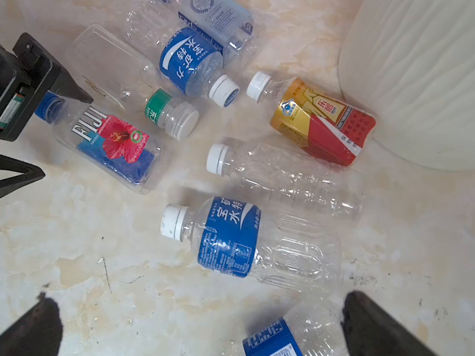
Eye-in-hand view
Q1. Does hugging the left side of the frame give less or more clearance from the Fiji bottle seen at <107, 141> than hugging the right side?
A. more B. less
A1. B.

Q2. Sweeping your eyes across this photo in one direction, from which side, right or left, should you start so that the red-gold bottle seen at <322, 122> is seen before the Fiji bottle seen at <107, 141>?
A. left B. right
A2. B.

